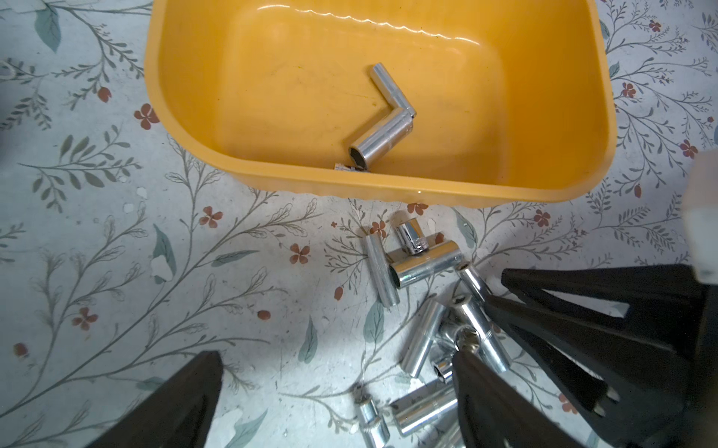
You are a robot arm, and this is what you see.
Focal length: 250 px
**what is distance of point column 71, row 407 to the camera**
13.9 cm

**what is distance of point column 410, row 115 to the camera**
18.3 cm

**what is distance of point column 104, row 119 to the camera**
16.7 cm

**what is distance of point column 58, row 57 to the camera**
17.1 cm

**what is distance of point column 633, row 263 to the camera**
20.2 cm

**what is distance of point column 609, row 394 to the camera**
12.8 cm

